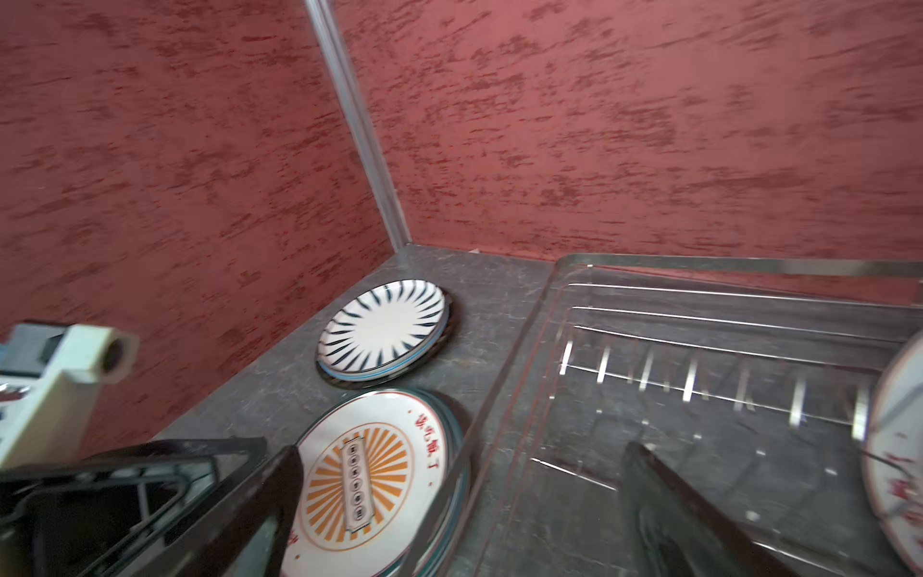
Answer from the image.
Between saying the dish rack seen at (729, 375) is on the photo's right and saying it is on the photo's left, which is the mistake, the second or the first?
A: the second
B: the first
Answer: A
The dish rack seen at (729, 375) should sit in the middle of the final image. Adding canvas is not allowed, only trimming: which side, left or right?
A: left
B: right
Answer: A
